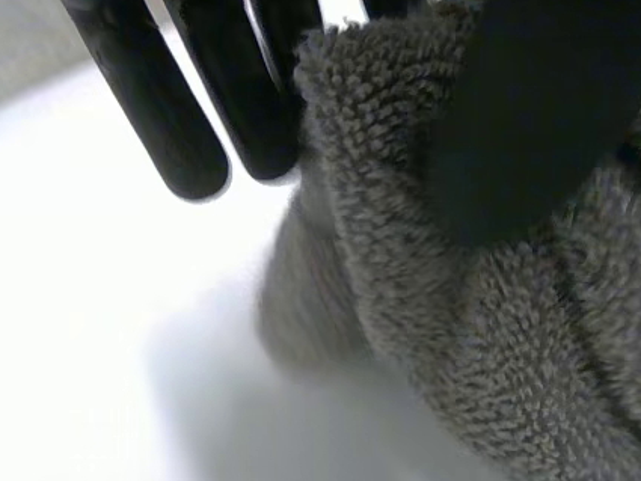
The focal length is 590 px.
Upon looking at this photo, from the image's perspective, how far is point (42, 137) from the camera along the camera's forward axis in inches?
20.27

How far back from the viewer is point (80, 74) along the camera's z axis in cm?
66.9

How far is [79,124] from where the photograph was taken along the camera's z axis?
0.51 meters

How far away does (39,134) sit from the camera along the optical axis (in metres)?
0.53
